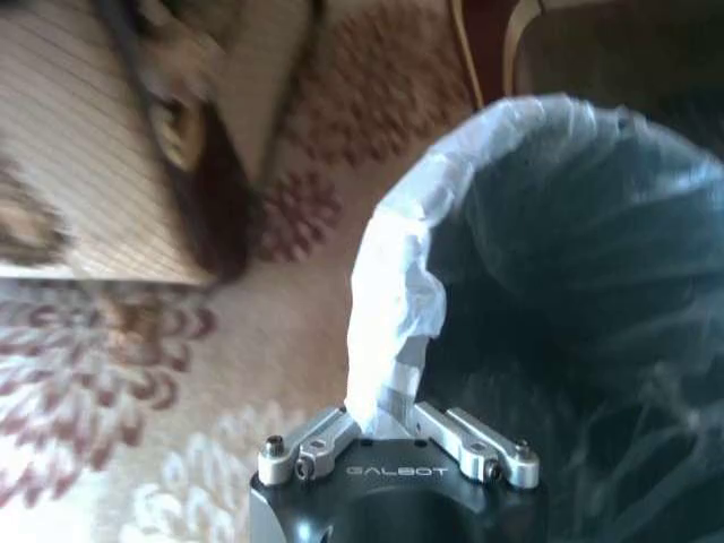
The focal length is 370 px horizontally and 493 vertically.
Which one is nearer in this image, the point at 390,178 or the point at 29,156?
the point at 29,156

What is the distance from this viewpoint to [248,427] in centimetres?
62.3

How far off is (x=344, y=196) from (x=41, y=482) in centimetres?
69.0

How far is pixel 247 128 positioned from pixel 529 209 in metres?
0.65

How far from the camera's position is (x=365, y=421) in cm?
17.0

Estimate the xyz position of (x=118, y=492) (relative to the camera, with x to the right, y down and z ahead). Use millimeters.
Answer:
(-418, 273, 608)

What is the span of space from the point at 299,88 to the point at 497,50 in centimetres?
66.2

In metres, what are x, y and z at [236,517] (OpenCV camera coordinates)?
(-0.200, 0.277, 0.556)

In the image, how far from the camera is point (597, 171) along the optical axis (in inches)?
9.12

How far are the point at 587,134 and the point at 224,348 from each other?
2.160 ft

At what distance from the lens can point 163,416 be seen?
661 mm

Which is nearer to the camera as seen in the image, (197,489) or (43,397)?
(197,489)

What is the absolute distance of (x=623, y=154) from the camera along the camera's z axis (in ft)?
0.73

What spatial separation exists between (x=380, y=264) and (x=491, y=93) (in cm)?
48.4

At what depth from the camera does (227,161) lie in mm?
681

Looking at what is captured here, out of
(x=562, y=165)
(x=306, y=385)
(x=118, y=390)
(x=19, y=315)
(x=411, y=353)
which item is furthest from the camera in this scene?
(x=19, y=315)

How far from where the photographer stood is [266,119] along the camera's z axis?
0.82m

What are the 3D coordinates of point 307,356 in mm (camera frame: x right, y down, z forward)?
(-111, 111, 666)

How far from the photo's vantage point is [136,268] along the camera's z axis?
69.3 centimetres

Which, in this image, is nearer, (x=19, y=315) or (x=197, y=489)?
(x=197, y=489)

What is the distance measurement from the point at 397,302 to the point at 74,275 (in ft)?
2.69

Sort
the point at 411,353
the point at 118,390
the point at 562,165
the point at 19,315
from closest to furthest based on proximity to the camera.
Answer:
1. the point at 411,353
2. the point at 562,165
3. the point at 118,390
4. the point at 19,315

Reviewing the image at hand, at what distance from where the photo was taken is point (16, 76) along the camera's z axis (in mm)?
504
